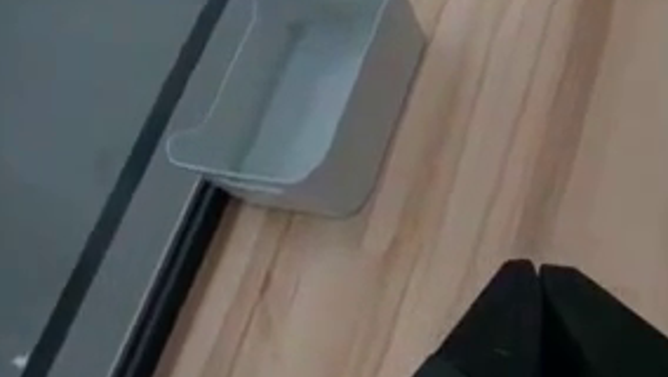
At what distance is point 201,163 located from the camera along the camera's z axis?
593mm

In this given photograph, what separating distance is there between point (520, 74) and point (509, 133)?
52mm

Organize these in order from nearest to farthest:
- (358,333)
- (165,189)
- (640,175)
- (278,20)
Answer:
1. (640,175)
2. (358,333)
3. (278,20)
4. (165,189)

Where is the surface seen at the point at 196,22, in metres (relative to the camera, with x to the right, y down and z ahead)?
(-0.366, -0.456, 2.181)

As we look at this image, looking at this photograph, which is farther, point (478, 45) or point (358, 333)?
point (478, 45)

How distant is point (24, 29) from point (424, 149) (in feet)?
7.335

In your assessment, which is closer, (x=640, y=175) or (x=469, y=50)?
(x=640, y=175)

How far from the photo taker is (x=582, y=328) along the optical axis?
79mm

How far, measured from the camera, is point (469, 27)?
61.1 centimetres

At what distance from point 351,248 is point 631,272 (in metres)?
0.205

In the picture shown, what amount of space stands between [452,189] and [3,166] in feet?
6.468

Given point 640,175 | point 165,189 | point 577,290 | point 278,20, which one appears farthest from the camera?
point 165,189

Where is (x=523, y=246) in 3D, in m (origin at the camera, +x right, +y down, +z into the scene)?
(0.129, 0.039, 0.507)

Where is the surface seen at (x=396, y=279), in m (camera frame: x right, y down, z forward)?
(0.046, 0.064, 0.543)

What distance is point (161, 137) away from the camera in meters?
2.037

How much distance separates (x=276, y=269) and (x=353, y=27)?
22.0 cm

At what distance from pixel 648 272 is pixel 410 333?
0.164 metres

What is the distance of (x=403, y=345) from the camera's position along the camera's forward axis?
51.9cm

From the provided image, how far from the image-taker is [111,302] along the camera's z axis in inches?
73.23

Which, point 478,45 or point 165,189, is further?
point 165,189

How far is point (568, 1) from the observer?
578 millimetres

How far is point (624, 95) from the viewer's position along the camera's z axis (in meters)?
0.519

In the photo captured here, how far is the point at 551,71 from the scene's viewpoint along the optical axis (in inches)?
21.93
